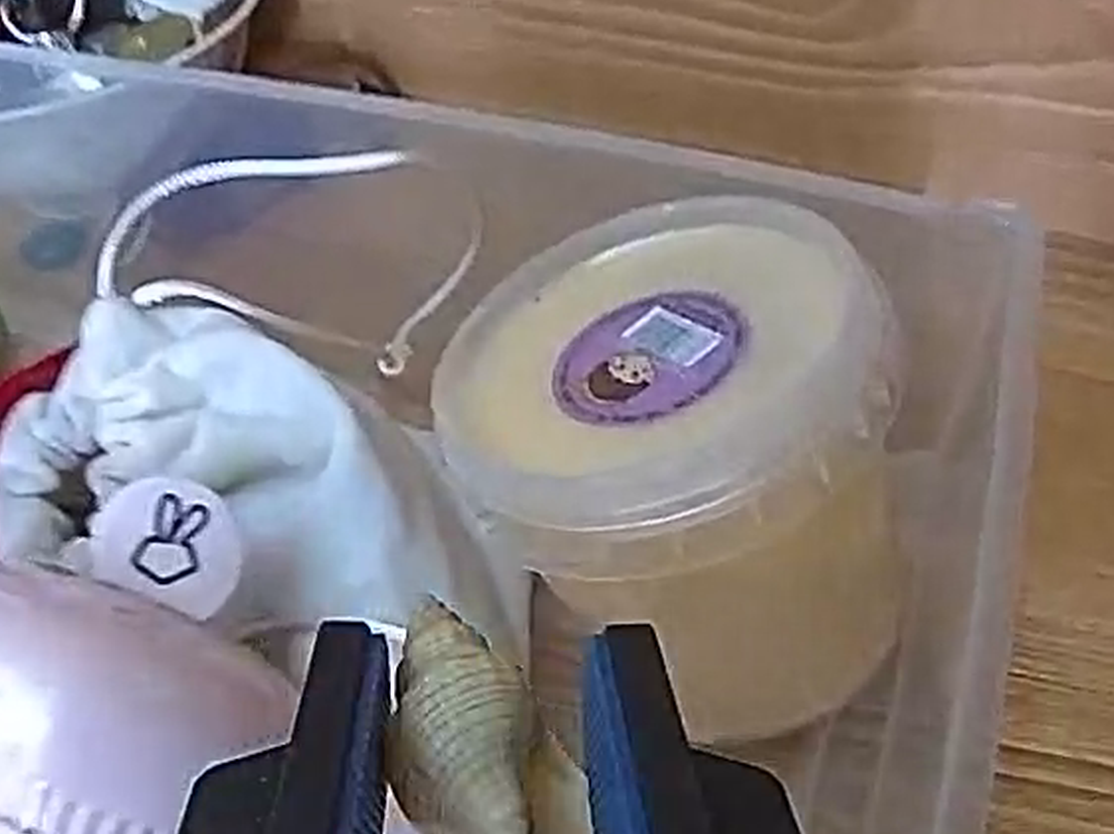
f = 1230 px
### If the pink round gadget were picked up and set down at the white drawstring pouch, which way would it have moved across the image: left or right?
right

### Would a robot that picked up the white drawstring pouch and carried it to the pink round gadget need to move it farther from the camera or closer to the camera?
closer

### The white drawstring pouch is staying where it is; to get the beige seashell there, must it go farther from the camera or closer to it?
farther

### With the beige seashell as the goal, is the required motion of the pink round gadget to the left or to the right in the image?
right

### Is the width of the yellow tub near <672, 438> over 19 cm?
no

### When the yellow tub near <672, 438> is moved to the pink round gadget, does it go right or left in the photo?
left

